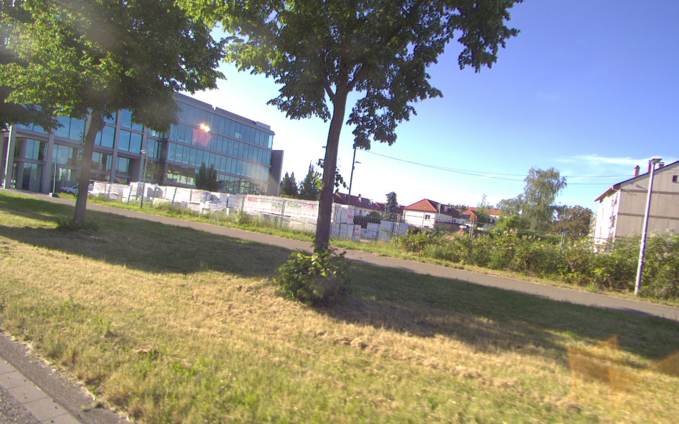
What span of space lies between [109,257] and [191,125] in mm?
61988

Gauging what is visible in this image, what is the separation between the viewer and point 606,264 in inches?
517

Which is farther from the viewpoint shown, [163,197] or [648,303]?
[163,197]

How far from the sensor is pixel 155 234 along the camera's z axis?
1404 centimetres

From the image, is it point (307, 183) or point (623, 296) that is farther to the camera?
point (307, 183)

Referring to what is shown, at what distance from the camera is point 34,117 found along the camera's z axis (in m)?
16.2

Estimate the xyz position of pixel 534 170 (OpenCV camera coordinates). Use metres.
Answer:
(26.36, -5.41, 49.20)

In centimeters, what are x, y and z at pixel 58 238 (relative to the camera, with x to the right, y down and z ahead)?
(-845, 76, 1103)

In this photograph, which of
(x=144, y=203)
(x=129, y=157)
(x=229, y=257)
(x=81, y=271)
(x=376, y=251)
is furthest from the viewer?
(x=129, y=157)

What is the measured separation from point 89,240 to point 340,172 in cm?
897

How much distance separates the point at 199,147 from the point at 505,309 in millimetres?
67119

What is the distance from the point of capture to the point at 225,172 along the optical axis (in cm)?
7149

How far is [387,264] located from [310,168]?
95.7 ft

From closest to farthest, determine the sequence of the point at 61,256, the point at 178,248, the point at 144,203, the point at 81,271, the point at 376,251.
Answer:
the point at 81,271 < the point at 61,256 < the point at 178,248 < the point at 376,251 < the point at 144,203

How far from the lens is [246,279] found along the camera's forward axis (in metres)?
8.29

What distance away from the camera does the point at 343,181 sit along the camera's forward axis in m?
7.16

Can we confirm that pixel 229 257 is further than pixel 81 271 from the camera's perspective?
Yes

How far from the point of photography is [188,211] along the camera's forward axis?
26.0 m

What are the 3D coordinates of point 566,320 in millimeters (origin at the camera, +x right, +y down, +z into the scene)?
(4674, 2145, 7385)

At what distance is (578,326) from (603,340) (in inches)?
32.1

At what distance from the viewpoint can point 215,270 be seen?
29.4 ft

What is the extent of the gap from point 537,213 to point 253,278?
4854cm

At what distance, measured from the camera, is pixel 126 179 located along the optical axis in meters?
59.2
